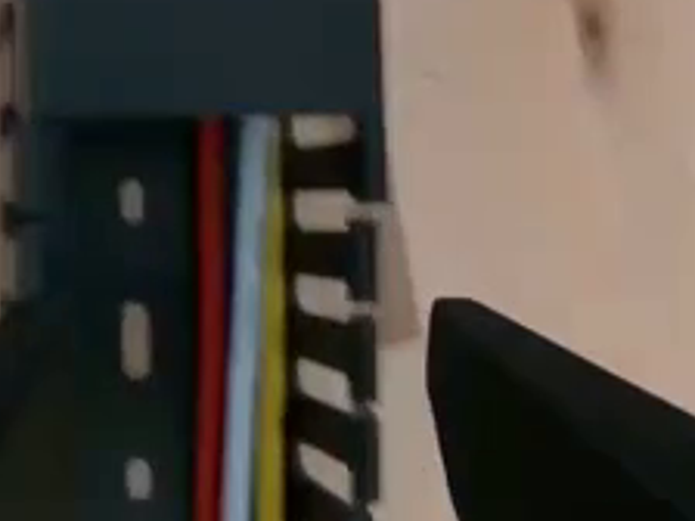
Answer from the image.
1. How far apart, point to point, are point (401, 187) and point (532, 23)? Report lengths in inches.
1.8 inches
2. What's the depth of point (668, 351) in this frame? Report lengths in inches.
8.9 inches
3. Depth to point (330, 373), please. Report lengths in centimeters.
16.5 centimeters
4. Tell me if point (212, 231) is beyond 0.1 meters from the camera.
yep
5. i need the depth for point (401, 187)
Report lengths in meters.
0.199 meters
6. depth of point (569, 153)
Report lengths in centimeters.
21.4 centimeters
